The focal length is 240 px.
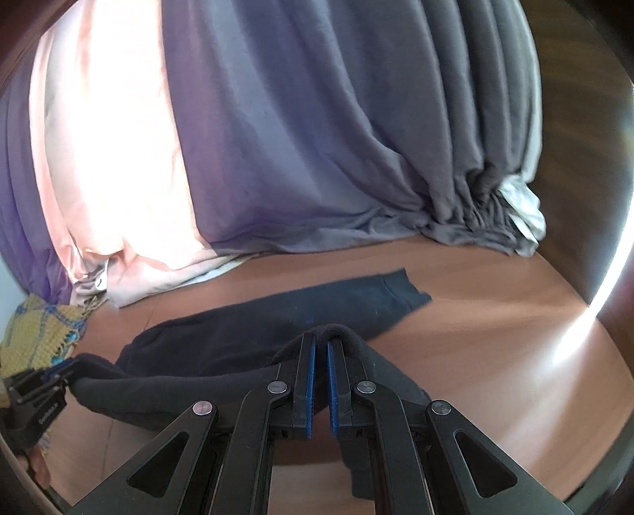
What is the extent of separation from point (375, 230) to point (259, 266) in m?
0.27

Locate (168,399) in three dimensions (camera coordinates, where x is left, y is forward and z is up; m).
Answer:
(0.121, 0.151, -0.104)

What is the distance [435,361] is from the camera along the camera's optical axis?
11.39 inches

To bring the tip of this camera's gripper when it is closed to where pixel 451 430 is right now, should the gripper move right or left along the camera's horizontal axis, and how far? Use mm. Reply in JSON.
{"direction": "right", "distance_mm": 37}

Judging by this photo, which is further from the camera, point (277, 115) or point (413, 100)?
point (277, 115)

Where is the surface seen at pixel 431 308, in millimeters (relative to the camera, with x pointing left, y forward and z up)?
(-186, 364, -60)

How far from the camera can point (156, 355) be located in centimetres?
31.6

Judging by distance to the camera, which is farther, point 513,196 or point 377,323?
point 513,196

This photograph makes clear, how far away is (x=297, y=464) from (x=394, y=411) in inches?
9.20

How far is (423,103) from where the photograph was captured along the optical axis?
301 millimetres

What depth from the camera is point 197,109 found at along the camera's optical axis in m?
0.32

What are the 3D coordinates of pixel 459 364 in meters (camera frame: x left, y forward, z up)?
(-0.194, 0.276, -0.127)

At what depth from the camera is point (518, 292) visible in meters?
0.35

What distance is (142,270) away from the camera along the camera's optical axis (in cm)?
49.1

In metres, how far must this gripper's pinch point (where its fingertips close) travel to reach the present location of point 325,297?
0.28

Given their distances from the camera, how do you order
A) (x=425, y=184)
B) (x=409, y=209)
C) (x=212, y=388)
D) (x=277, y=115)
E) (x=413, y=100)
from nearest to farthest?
1. (x=212, y=388)
2. (x=413, y=100)
3. (x=277, y=115)
4. (x=425, y=184)
5. (x=409, y=209)

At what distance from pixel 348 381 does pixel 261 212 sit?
43.0 cm

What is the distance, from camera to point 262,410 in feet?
0.21

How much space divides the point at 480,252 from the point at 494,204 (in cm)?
11.5

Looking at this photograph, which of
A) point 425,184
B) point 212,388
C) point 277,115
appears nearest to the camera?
point 212,388

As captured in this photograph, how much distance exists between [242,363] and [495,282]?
0.46m

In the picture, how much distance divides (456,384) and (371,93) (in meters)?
0.48

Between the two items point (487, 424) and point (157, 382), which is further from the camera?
point (487, 424)

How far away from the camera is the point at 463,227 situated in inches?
18.88

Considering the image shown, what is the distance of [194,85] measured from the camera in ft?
0.94

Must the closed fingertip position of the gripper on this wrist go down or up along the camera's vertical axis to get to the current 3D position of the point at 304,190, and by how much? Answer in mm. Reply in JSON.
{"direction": "up", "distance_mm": 188}

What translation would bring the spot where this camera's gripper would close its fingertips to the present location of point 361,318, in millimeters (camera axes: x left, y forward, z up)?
(-64, 226, -33)
